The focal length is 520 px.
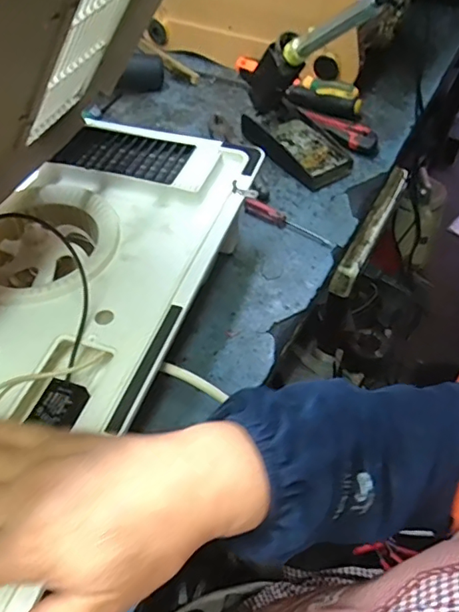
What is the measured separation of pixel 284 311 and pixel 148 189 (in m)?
0.189

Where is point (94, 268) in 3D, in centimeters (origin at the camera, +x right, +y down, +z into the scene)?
(-12.1, -3.3, 46.9)

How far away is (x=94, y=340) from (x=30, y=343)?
0.051 m

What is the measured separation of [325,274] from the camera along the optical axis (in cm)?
58.5

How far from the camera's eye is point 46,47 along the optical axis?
0.377m

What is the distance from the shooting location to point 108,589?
255 mm

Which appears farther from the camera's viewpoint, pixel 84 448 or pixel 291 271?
pixel 291 271

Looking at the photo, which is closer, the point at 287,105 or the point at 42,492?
the point at 42,492

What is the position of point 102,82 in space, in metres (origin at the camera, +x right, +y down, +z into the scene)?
(-0.132, -0.231, 0.551)

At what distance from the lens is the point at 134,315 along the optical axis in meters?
0.438

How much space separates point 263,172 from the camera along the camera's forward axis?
0.719 metres

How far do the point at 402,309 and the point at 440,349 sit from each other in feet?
0.508

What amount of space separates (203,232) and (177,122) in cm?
36.2

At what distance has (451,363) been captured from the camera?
4.763ft

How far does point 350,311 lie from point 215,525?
1.307m

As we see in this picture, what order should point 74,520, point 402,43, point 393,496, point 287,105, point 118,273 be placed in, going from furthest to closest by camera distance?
point 402,43, point 287,105, point 118,273, point 393,496, point 74,520

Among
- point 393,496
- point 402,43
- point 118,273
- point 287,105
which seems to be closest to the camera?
point 393,496

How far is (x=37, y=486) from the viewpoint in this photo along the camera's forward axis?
0.267 m

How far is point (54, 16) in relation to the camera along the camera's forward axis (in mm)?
356

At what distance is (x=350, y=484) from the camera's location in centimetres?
30.6

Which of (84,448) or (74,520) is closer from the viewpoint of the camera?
(74,520)

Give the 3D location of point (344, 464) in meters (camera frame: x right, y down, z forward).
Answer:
(0.069, 0.095, 0.304)

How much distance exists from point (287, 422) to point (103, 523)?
0.117 metres
